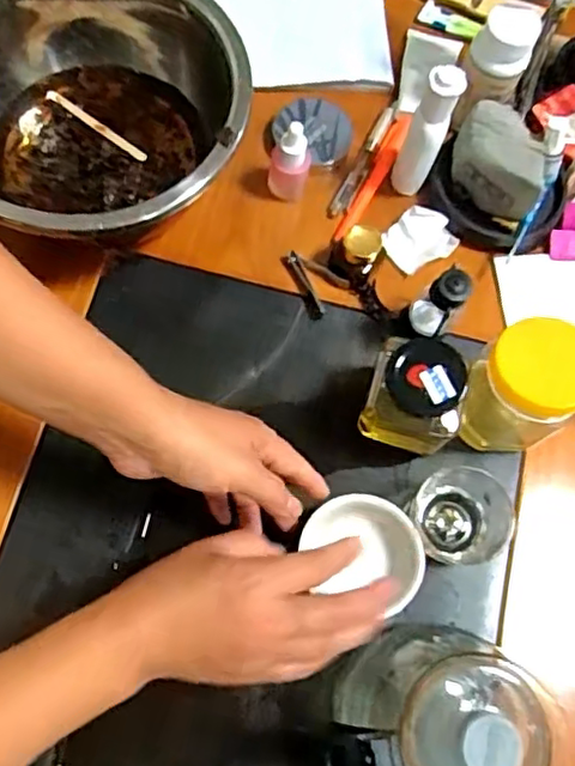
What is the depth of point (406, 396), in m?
0.50
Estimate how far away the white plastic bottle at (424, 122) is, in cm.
58.4
